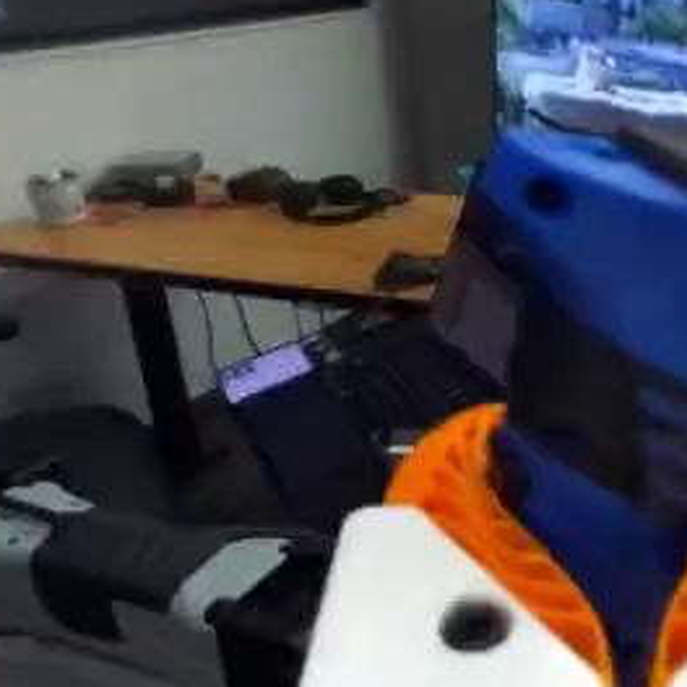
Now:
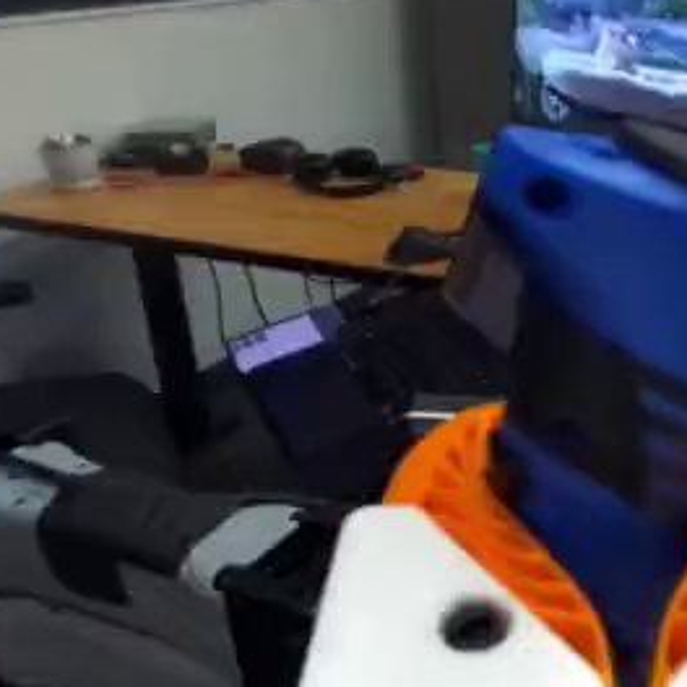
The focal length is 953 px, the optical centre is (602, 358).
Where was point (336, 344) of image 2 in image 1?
[326, 372]
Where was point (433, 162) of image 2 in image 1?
[417, 187]
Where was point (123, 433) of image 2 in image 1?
[114, 470]
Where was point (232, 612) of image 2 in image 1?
[224, 646]
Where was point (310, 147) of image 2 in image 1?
[296, 175]
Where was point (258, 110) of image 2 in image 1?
[245, 141]
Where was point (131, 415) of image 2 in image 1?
[122, 450]
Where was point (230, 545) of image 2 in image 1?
[220, 578]
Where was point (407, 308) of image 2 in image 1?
[395, 334]
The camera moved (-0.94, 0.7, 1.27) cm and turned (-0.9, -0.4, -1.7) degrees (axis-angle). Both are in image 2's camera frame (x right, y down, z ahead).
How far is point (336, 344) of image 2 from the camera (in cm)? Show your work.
In image 1: (326, 372)
Lens distortion: small
Corrected for the turn = (326, 372) rotated by (0.9, 0.4, 1.7) degrees = (333, 349)
Shift in y = 349 - 344 = 5 px, too small to triangulate
Estimated depth: about 110.7 cm
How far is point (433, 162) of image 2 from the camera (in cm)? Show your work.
In image 1: (417, 187)
Lens distortion: small
Corrected for the turn = (417, 187) rotated by (0.9, 0.4, 1.7) degrees = (429, 166)
Shift in x = 429 - 433 = -4 px, too small to triangulate
Estimated depth: about 366.8 cm
